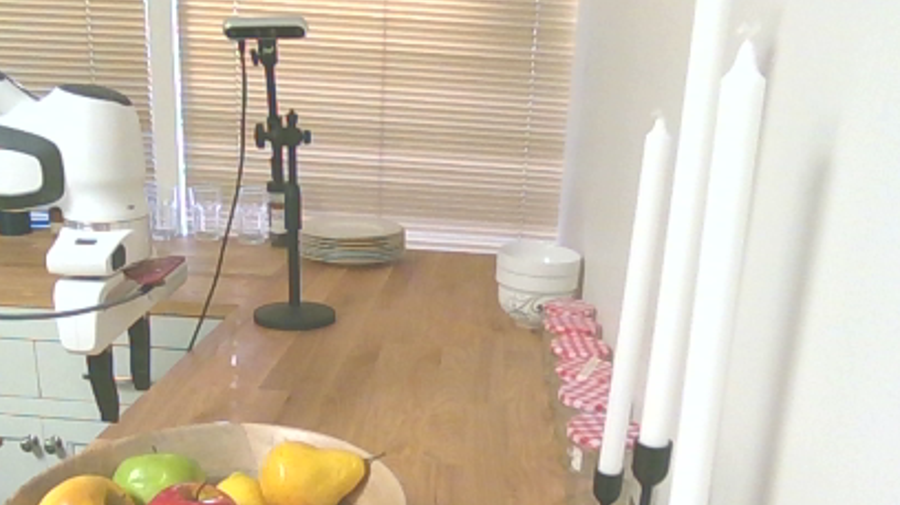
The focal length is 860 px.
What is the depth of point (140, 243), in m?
0.904
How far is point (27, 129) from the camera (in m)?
0.848
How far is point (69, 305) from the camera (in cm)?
85.1
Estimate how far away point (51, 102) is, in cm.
84.7
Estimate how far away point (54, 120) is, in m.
0.846
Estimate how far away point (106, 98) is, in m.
0.850
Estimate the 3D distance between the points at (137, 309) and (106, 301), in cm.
7.5
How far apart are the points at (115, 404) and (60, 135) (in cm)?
28.7
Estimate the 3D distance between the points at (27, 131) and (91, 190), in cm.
8.1
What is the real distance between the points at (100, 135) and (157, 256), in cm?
19.5
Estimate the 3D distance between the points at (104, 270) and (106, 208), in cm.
7.1
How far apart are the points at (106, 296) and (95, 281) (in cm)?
3.8
